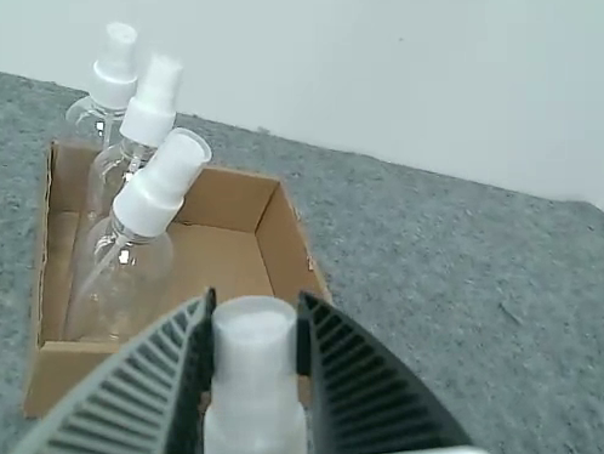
Compared with the cardboard box at <284, 216>, is the surface at <446, 293> farther from the camera?
Yep.
which one closer to camera, the surface at <592, 399> or the surface at <268, 81>?
surface at <592, 399>
Compute the norm of the vector from the cardboard box at <284, 216> to the surface at <389, 221>. (Unit: inches) Just the number.
5.9
Depth of the surface at <163, 256> from the viewer (inches)? Just the number.
9.2
Along the viewing direction, how far away is the surface at <278, 20> (inches)? Just the number.
18.9
depth from camera for the surface at <167, 112>
(Unit: inches) Just the number.
9.9
The surface at <389, 221> — depth (inches)? Just the number.
20.0
Tell me the distance between the surface at <268, 81> and the surface at <167, 112>. (Unit: inches) Just the number.
11.2
